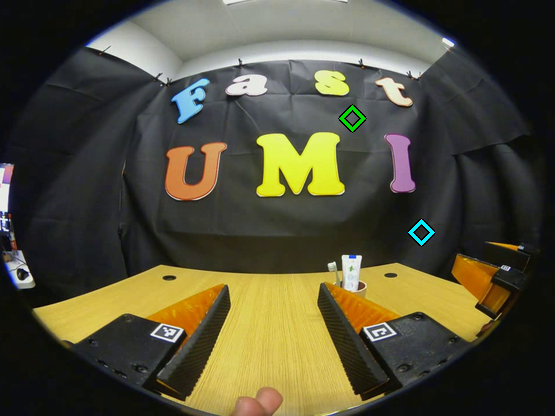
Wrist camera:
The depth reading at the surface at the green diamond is sixty-two centimetres.
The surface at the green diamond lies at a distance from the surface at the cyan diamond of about fifty-nine centimetres.
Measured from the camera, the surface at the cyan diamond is fifty-eight centimetres away.
